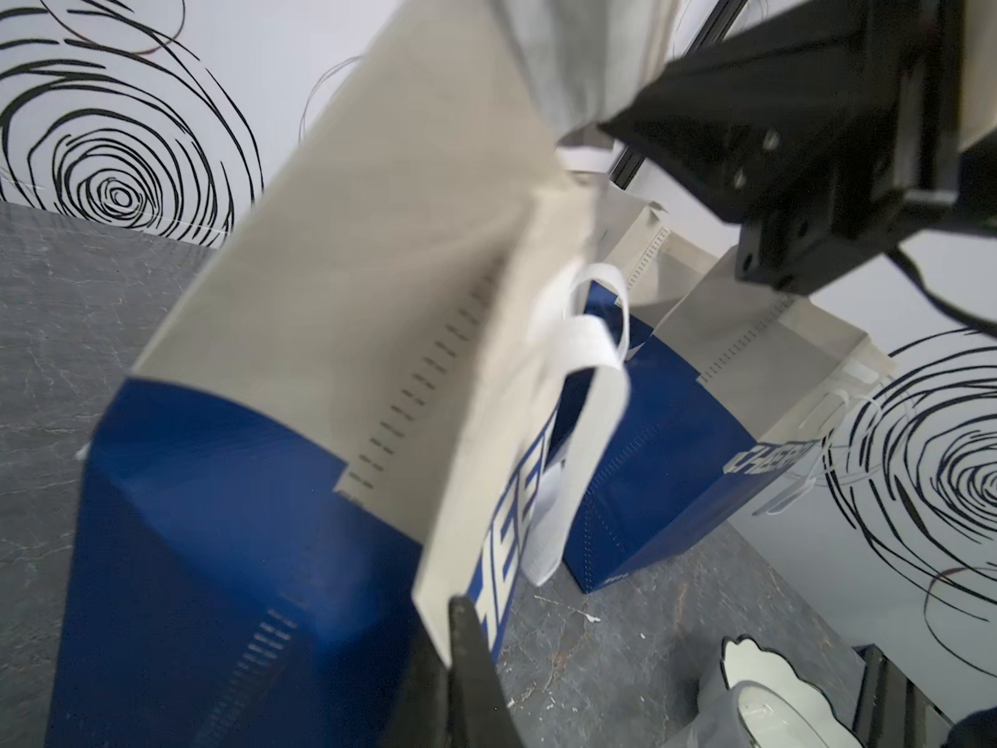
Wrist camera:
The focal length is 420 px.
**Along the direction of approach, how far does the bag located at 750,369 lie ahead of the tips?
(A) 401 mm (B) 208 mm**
(B) 208 mm

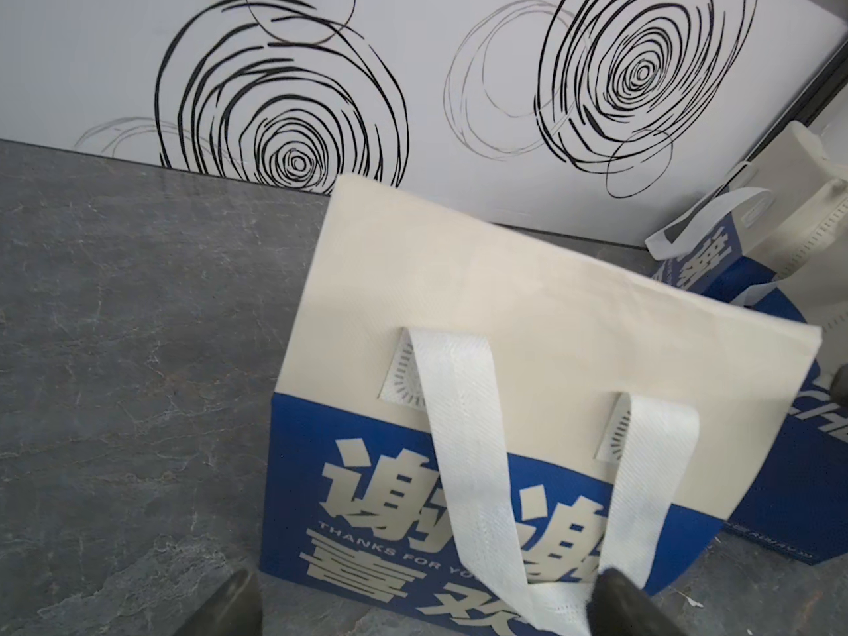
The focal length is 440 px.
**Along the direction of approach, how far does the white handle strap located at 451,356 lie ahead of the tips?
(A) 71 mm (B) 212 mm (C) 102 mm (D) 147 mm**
(A) 71 mm

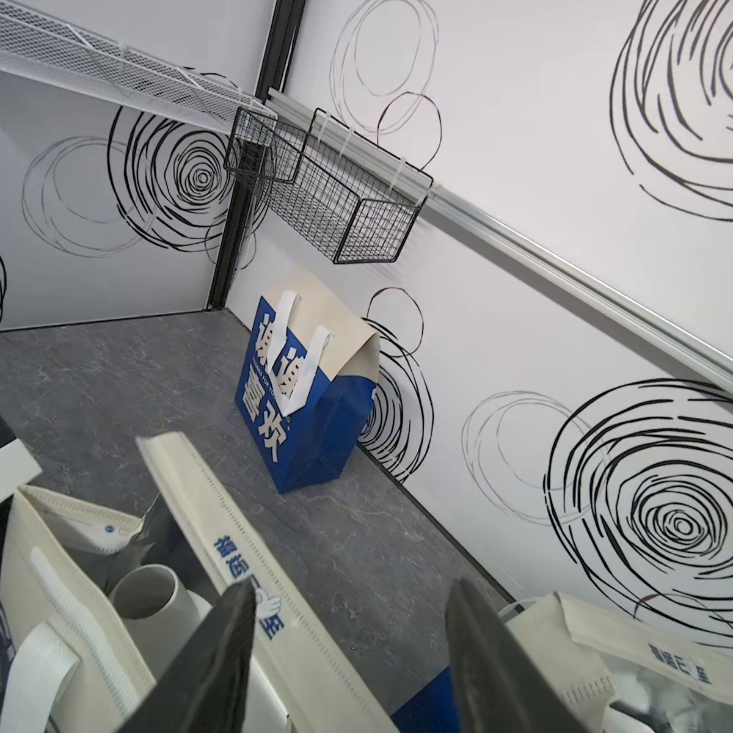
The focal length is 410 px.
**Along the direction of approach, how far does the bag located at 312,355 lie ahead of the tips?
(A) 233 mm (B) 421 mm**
(B) 421 mm

